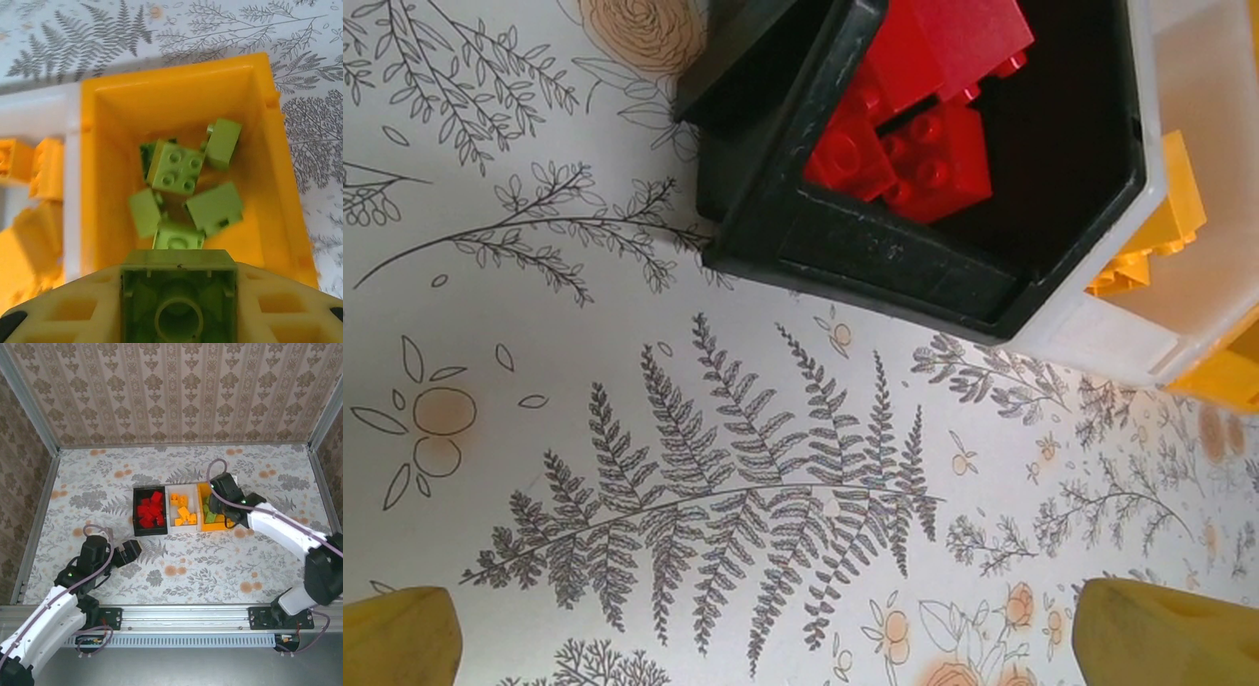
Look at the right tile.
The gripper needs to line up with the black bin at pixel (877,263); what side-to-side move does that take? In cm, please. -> Right 3.2 centimetres
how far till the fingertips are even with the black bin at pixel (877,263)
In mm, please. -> 100 millimetres
